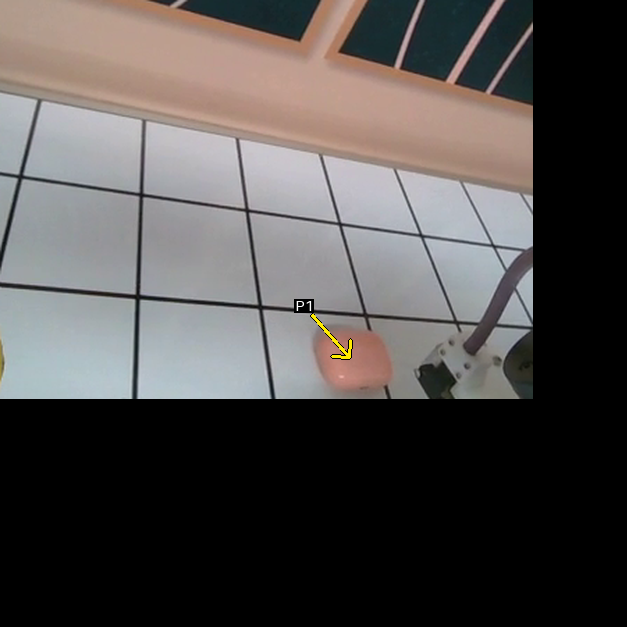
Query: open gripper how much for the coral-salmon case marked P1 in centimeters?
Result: 6.1 cm.
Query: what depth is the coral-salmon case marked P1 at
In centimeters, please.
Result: 42.2 cm.
